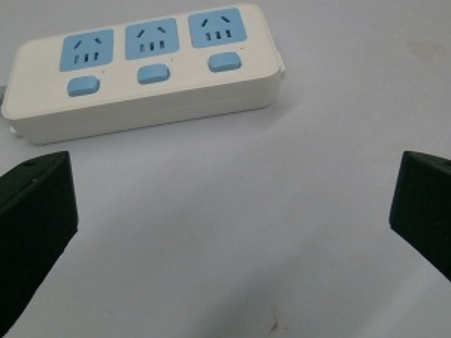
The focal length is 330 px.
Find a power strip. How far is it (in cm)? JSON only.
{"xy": [190, 65], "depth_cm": 19.1}
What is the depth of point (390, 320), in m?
0.139
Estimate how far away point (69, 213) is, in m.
0.088
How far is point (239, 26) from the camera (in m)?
0.204
